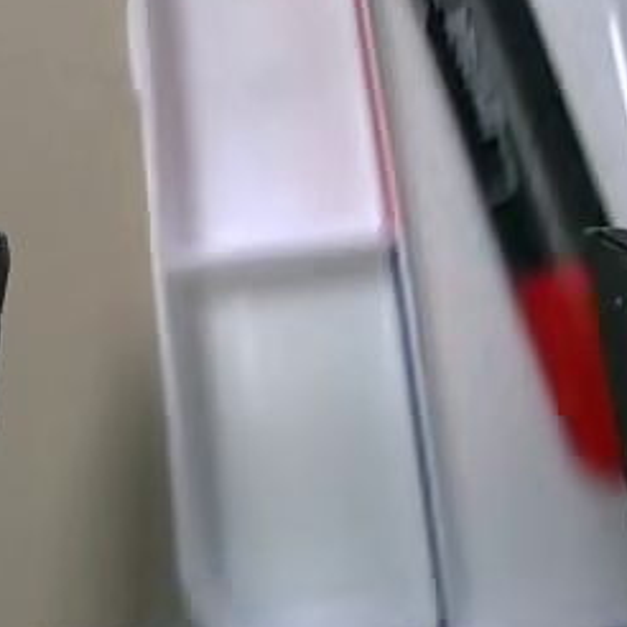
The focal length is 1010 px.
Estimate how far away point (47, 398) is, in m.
0.164
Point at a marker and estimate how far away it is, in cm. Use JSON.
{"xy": [533, 179], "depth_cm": 14.9}
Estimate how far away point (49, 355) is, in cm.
16.6
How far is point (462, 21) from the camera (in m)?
0.157
